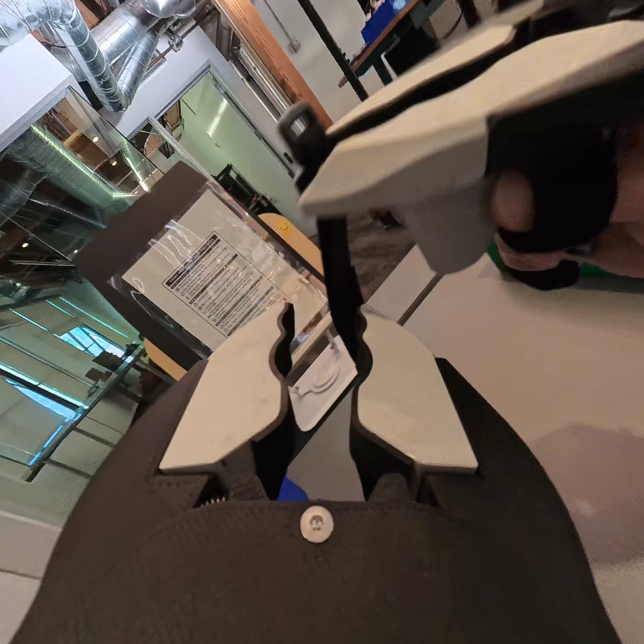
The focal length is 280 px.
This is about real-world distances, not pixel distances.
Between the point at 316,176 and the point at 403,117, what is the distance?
0.097 ft

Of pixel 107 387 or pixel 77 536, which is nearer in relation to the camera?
pixel 77 536

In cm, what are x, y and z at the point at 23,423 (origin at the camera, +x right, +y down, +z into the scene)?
(-368.1, 125.6, 353.7)

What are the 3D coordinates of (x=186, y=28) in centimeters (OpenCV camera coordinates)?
(-146.8, -317.7, 315.1)

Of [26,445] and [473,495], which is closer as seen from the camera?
[473,495]

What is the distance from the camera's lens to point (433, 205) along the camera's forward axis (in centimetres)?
9.0

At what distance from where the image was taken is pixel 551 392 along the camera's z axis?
0.327 metres

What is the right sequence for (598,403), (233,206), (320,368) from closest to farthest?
(598,403) → (233,206) → (320,368)

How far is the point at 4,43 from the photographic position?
178.0 centimetres

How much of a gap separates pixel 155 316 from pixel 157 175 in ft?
14.907

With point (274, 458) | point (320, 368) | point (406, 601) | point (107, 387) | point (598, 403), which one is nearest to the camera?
point (406, 601)

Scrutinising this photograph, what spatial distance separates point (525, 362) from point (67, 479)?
423.3cm

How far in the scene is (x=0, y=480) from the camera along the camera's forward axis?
243.2 cm

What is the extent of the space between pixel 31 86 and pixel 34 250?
4094 millimetres

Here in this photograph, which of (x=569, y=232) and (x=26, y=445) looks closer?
(x=569, y=232)

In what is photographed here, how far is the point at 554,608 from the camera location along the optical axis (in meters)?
0.040

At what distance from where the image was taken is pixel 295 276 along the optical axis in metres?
0.525

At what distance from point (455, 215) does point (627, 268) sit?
9.0 cm

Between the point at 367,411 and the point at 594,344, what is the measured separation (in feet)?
1.316

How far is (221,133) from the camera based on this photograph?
4.205m

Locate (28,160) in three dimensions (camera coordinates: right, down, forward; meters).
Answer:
(-2.967, -1.634, 2.946)

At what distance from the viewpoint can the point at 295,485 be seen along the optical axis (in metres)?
0.450

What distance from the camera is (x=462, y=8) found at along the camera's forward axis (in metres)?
2.299
